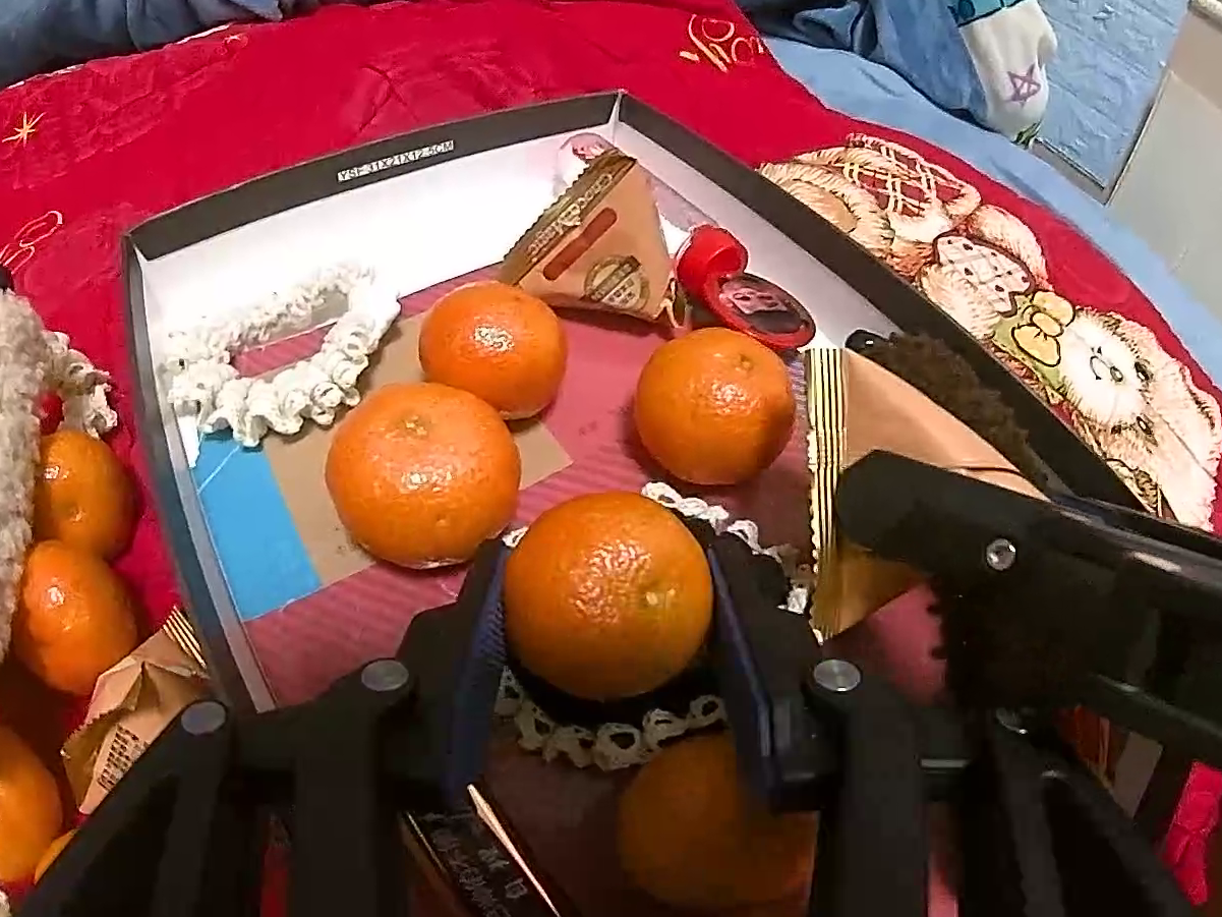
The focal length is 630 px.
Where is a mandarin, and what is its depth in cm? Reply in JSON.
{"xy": [607, 593], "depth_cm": 9.6}
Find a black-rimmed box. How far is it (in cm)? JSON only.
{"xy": [392, 168], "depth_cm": 21.2}
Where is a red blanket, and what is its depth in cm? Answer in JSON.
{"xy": [300, 84], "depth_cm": 30.3}
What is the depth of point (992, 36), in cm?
42.5
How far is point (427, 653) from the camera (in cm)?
8.4
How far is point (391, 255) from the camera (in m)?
0.202
